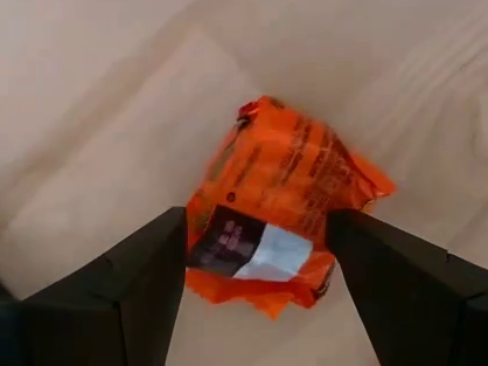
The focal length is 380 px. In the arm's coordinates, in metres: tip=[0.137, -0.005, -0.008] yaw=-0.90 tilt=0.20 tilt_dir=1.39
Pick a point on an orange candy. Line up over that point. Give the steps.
Orange candy: pixel (284, 198)
Going straight down, the gripper lands at: (261, 225)
Error right in the picture ~ 0.006 m
Error up in the picture ~ 0.011 m
Picture right, in the arm's axes = (cos(yaw), sin(yaw)) = (cos(-0.90), sin(-0.90)) = (0.622, -0.783)
Picture up, in the arm's axes = (-sin(yaw), cos(yaw)) = (0.783, 0.622)
Move = error right * picture right + error up * picture up = 0.006 * (0.622, -0.783) + 0.011 * (0.783, 0.622) = (0.012, 0.002) m
Target = tip + move = (0.137, -0.005) + (0.012, 0.002) = (0.149, -0.003) m
Length of the move = sqrt(0.012**2 + 0.002**2) = 0.012 m
Lined up before the move (within 0.02 m)? 0.012 < 0.02, so yes
